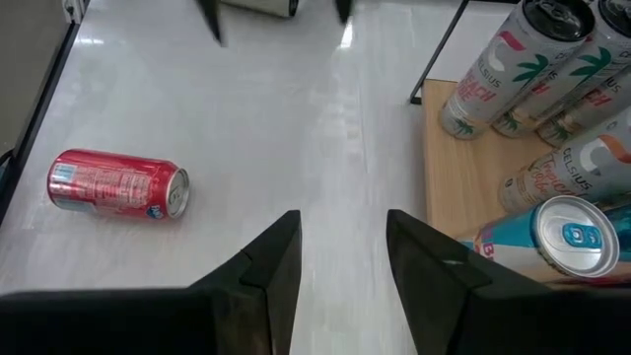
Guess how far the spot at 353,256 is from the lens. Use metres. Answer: 0.371 m
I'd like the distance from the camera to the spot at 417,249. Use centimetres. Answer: 8.4 cm
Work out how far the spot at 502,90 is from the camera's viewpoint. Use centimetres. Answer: 28.8 cm
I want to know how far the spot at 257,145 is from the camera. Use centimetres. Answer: 41.6 cm
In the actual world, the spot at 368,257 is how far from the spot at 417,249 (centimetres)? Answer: 29.9 cm
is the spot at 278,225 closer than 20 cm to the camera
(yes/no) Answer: yes
